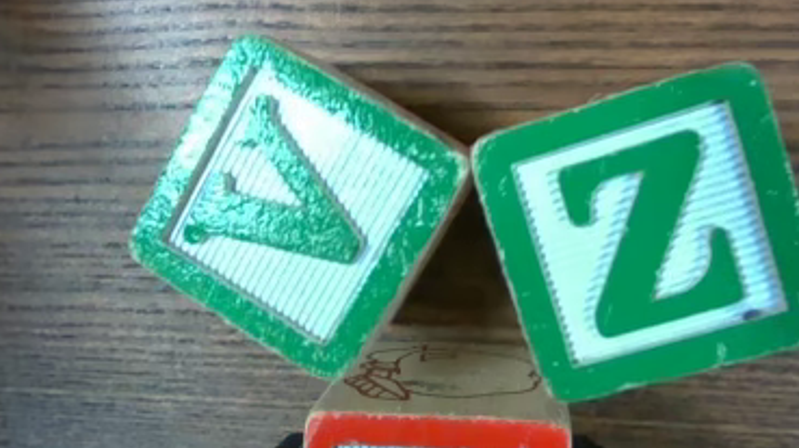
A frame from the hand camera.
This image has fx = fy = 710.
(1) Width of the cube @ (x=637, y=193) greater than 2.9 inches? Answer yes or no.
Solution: no
